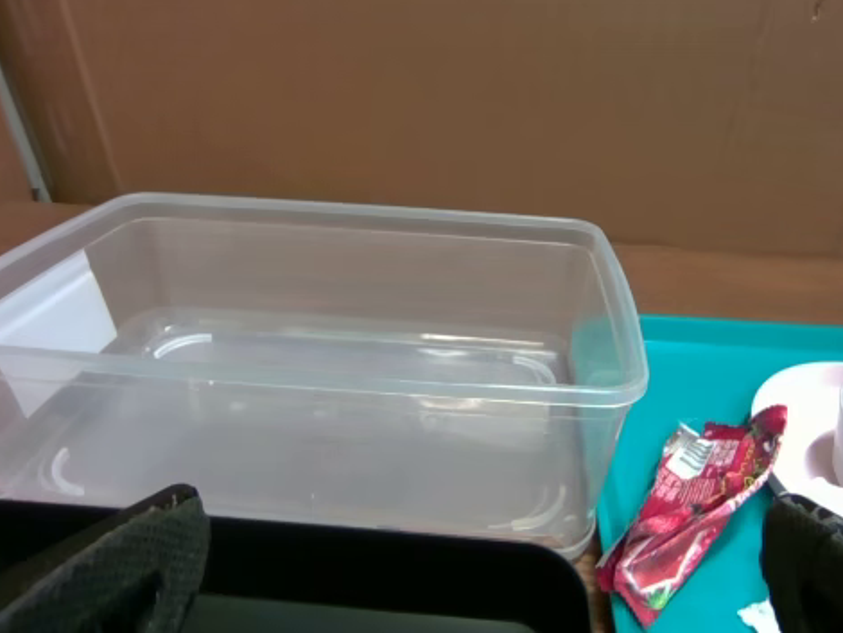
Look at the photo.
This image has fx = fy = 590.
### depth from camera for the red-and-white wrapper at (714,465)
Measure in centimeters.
About 29.0 cm.

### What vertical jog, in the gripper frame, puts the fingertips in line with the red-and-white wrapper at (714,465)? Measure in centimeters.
12.4 cm down.

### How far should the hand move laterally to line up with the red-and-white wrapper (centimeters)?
11.4 cm right.

